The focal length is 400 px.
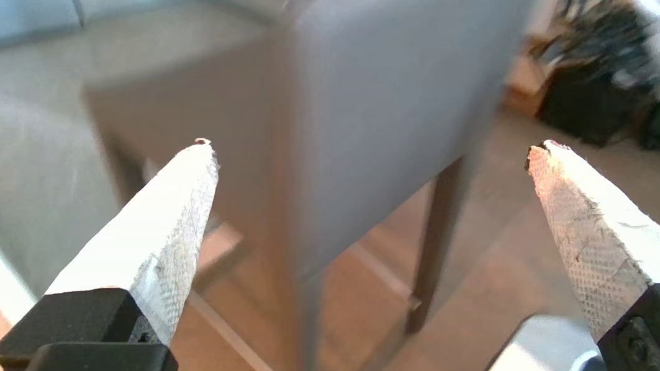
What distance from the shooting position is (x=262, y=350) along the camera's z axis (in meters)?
0.893

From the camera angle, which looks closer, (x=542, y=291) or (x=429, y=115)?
(x=429, y=115)

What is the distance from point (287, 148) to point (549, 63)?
1611 millimetres

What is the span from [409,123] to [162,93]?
1.282 feet

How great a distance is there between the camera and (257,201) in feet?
1.310

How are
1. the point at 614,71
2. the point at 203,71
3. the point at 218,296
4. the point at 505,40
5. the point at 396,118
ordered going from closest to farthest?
the point at 396,118 < the point at 505,40 < the point at 203,71 < the point at 218,296 < the point at 614,71

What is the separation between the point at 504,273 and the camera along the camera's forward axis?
1.085m

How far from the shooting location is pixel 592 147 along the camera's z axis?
1.521 meters

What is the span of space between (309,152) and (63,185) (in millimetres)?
1266

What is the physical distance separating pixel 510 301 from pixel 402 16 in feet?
3.119

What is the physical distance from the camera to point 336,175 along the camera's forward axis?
313 millimetres

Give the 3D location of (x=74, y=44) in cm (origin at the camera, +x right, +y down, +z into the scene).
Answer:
(-127.1, -70.5, 202.9)

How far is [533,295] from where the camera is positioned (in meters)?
1.038

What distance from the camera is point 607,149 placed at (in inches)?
59.88

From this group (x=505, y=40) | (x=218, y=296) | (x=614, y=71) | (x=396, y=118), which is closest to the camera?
(x=396, y=118)

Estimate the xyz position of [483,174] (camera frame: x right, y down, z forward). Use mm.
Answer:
(540, -38, 1407)

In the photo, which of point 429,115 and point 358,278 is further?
point 358,278

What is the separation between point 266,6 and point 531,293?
1.900 meters

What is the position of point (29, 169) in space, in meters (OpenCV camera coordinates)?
(-0.954, -0.053, 1.304)

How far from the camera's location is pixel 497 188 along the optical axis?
4.426ft

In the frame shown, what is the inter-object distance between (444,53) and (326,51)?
15.0 cm

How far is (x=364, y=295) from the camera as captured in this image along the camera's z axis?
40.04 inches

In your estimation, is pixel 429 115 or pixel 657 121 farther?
pixel 657 121
